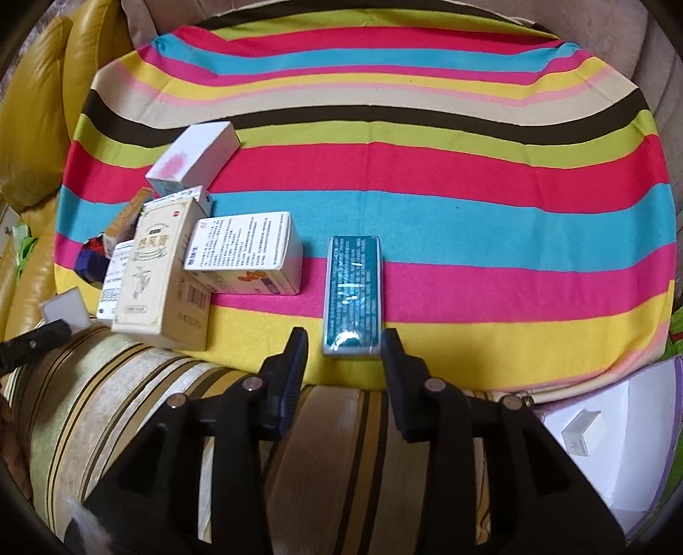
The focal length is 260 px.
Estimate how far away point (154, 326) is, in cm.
11.4
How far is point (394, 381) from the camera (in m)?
0.084
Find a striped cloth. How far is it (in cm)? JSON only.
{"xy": [448, 171], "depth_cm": 21.7}
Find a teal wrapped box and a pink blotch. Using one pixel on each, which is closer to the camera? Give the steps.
Teal wrapped box: at (352, 290), depth ~ 13.8 cm
Pink blotch: at (170, 167), depth ~ 20.2 cm
Depths: 13.8 < 20.2
Closer to the camera: teal wrapped box
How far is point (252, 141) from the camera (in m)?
0.258
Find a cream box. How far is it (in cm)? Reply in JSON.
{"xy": [158, 273], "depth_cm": 12.8}
